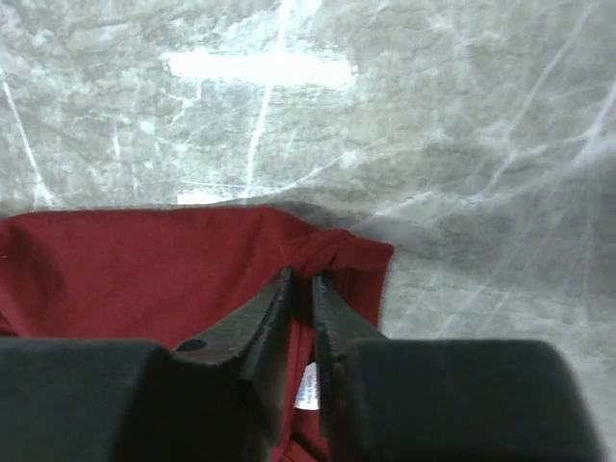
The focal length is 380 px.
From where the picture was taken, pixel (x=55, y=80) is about 188 millimetres away.
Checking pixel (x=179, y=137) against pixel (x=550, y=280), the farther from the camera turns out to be pixel (x=179, y=137).
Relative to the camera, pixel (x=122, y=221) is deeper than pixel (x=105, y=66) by 27 millimetres.
